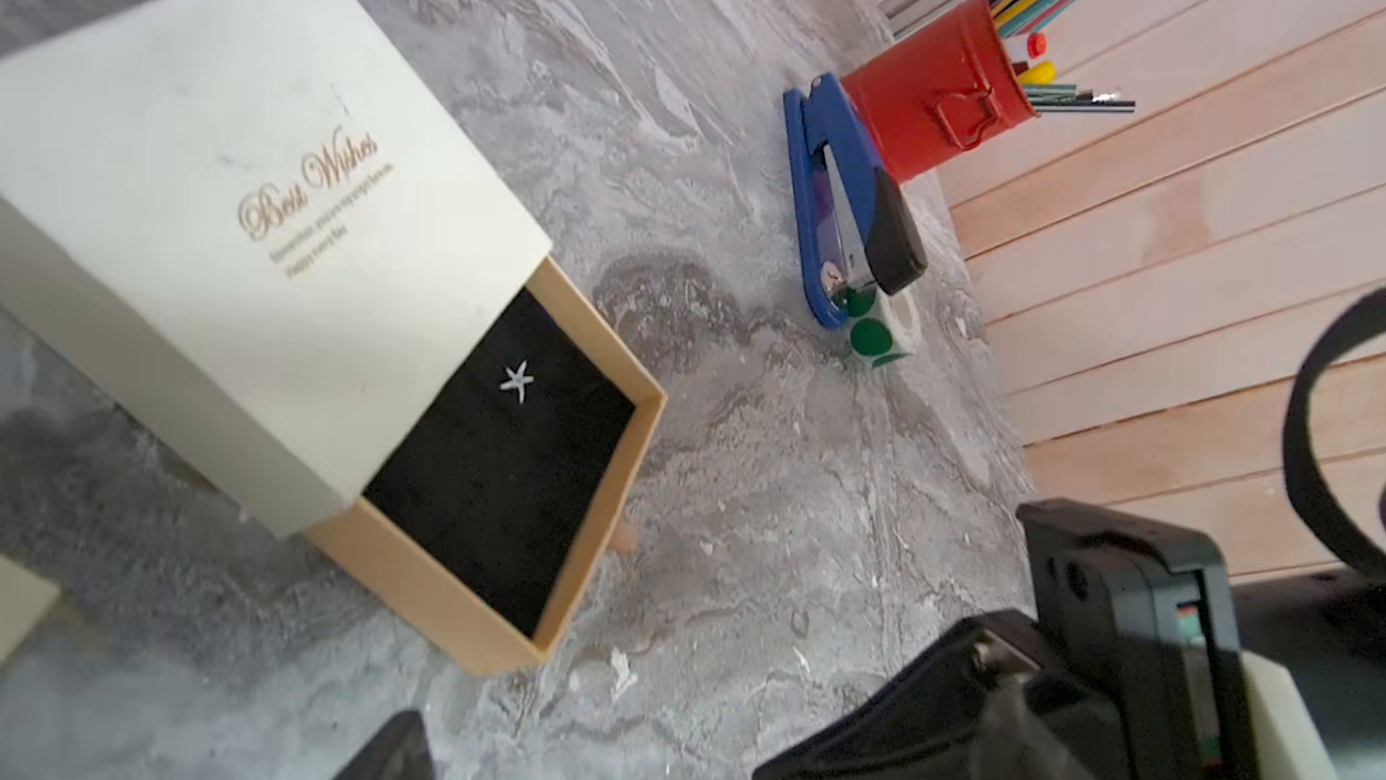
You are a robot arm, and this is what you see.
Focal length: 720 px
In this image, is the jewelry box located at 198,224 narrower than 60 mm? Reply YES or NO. NO
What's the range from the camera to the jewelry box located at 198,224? 136 mm
